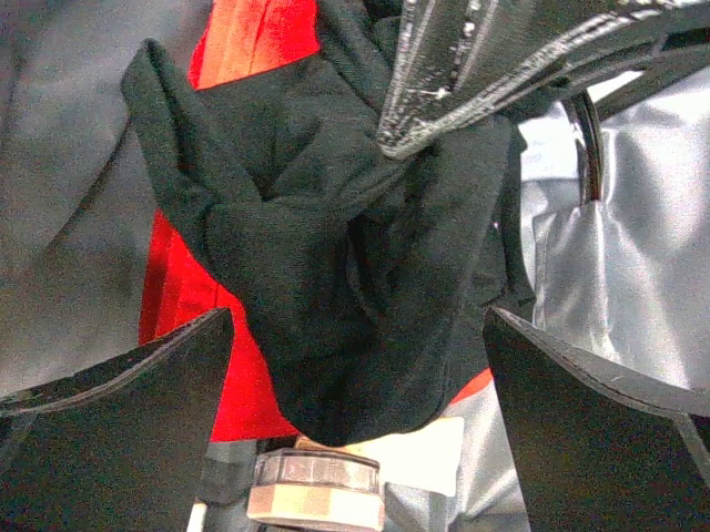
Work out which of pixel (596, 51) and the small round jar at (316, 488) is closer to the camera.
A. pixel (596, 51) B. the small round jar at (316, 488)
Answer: A.
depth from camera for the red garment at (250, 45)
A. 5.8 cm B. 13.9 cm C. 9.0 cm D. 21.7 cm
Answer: D.
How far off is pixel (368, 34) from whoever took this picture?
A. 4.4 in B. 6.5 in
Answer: B.
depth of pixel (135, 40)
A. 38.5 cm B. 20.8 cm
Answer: B.
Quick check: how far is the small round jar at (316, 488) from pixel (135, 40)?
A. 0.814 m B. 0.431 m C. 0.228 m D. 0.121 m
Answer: C.
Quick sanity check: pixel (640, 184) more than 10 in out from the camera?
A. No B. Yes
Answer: B.
